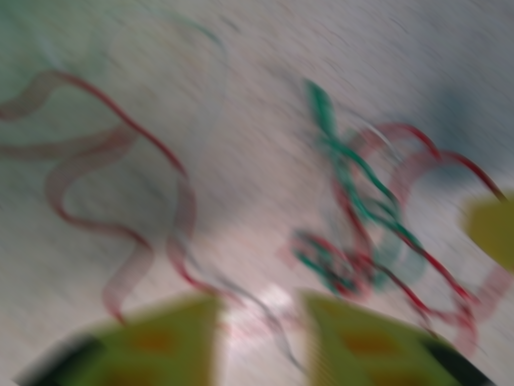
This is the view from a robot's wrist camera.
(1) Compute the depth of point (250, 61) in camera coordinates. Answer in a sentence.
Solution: The z-distance from the camera to point (250, 61) is 15.2 cm.
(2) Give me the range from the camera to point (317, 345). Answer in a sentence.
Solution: From the lens, point (317, 345) is about 6.9 cm away.
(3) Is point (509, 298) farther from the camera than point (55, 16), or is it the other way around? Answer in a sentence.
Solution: Comparing point (55, 16) and point (509, 298), the more distant object is point (509, 298).
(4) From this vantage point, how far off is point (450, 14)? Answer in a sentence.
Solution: Seen from the camera, point (450, 14) lies at a depth of 18.8 cm.
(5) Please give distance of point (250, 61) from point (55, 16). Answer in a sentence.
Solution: The direct distance between point (250, 61) and point (55, 16) works out to 8.3 cm.
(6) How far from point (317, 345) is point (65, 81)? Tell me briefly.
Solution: Straight-line distance, point (65, 81) to point (317, 345): 13.5 cm.
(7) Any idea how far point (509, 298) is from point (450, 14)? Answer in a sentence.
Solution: A string stretched from point (509, 298) to point (450, 14) would measure 18.8 cm.
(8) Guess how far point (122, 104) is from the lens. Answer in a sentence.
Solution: The camera sees point (122, 104) at a depth of 13.5 cm.
